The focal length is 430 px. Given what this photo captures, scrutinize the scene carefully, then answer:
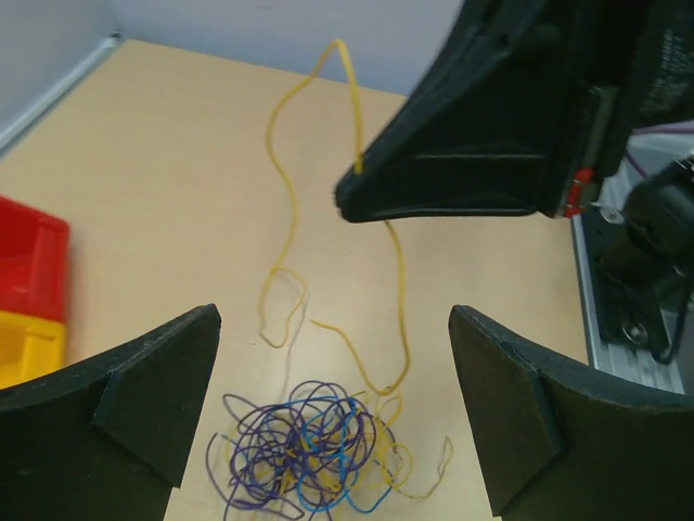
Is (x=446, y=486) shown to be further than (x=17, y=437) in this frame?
Yes

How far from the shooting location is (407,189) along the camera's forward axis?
0.546ft

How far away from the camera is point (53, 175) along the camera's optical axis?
0.505 m

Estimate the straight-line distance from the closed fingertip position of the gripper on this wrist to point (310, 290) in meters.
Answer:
0.301

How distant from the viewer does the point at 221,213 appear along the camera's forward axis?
497mm

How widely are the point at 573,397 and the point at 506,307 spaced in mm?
412

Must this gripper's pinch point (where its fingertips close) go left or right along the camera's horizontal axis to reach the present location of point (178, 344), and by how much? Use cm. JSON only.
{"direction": "left", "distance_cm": 4.2}

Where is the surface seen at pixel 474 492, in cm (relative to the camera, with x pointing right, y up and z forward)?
(10.4, -18.8, 35.1)

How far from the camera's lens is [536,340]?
0.439 metres

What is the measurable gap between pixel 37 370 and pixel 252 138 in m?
0.373

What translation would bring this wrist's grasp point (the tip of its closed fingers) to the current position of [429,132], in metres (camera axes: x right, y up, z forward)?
(0.035, 0.065, 0.006)

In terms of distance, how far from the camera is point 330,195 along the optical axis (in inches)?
20.84

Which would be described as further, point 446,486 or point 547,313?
point 547,313

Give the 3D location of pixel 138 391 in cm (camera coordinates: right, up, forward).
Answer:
(-4.8, -2.8, 9.5)

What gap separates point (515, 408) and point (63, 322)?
39.9 cm

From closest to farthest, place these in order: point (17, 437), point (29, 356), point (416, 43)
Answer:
point (17, 437), point (29, 356), point (416, 43)

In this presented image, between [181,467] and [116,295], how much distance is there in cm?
35.7

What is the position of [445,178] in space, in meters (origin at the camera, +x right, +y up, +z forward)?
(0.038, 0.035, 0.168)

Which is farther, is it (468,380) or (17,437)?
(468,380)

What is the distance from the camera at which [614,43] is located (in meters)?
0.141

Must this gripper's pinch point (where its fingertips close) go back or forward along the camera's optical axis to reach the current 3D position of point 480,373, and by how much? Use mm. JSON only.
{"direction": "back", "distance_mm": 31}

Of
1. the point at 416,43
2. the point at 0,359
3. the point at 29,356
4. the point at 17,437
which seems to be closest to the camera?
the point at 17,437

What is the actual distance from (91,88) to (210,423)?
527 mm

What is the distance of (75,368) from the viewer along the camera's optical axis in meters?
0.091

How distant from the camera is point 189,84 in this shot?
63.4 cm

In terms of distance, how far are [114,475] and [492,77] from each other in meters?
0.159

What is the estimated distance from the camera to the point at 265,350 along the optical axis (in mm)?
405
